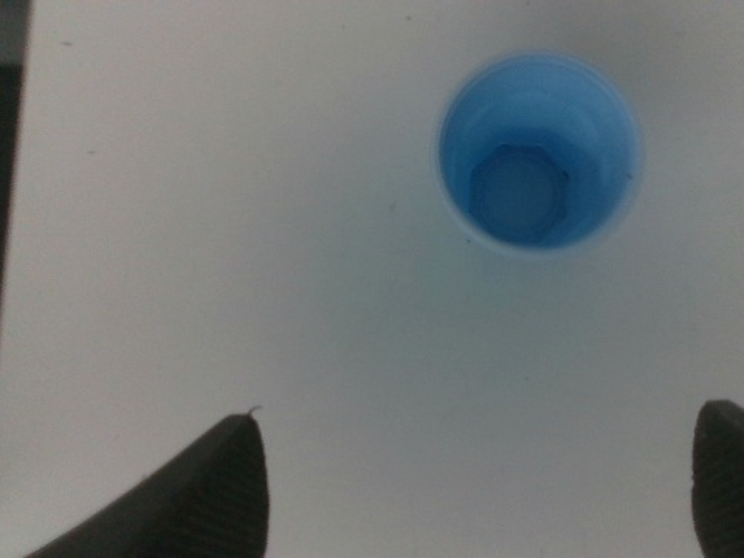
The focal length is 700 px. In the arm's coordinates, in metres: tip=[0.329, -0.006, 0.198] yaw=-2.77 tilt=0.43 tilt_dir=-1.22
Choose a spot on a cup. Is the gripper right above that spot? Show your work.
Cup: pixel (538, 154)
Going straight down, the gripper lands at: (470, 367)
Offset right in the picture ≈ 0.034 m
Offset up in the picture ≈ 0.093 m
Picture right, in the arm's axes = (cos(yaw), sin(yaw)) = (cos(-2.77), sin(-2.77)) = (-0.932, -0.363)
Picture up, in the arm's axes = (-sin(yaw), cos(yaw)) = (0.363, -0.932)
Move = offset right × picture right + offset up × picture up = 0.034 × (-0.932, -0.363) + 0.093 × (0.363, -0.932) = (0.002, -0.099) m
Goal = tip + move = (0.329, -0.006) + (0.002, -0.099) = (0.331, -0.105) m
Length of the move = √(0.002² + (-0.099)²) = 0.099 m
Lined up (within 0.02 m)? 0.099 ≥ 0.02, so no
